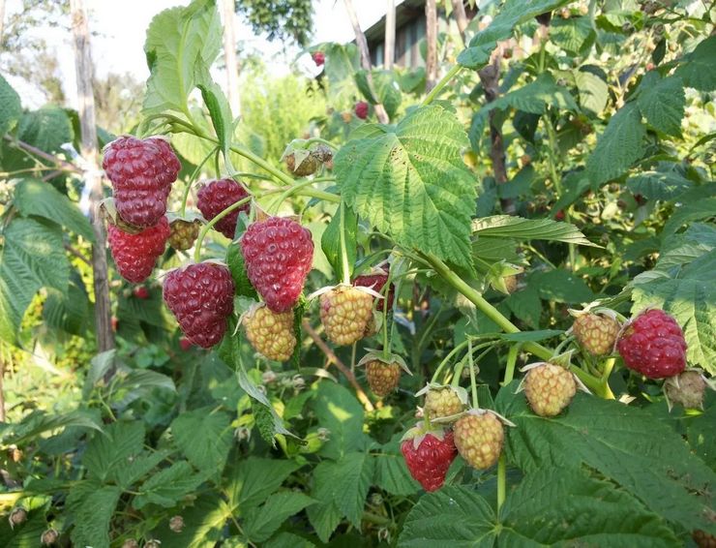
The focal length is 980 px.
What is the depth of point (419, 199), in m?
0.235
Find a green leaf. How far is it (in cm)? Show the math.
Pixel: (414, 182)
Opposite edges: (373, 126), (468, 265)
Size in the image = √((468 - 373)² + (265 - 126)²) = 168 px
Actual size ≈ 4.0 cm
Distance = focal length × actual size / size in the image = 980 × 4.0 / 168 = 23.3 cm
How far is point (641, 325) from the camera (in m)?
0.246
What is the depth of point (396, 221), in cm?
23.4
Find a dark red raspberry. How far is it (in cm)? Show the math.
Pixel: (278, 259)
Opposite edges: (273, 217), (283, 311)
Size in the image = √((283 - 273)² + (311 - 217)²) = 95 px
Actual size ≈ 2.4 cm
Distance = focal length × actual size / size in the image = 980 × 2.4 / 95 = 24.8 cm
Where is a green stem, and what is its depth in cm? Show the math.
Pixel: (506, 321)
Opposite edges: (421, 256), (612, 397)
Size in the image = √((612 - 421)² + (397 - 256)²) = 237 px
Actual size ≈ 6.4 cm
Distance = focal length × actual size / size in the image = 980 × 6.4 / 237 = 26.5 cm
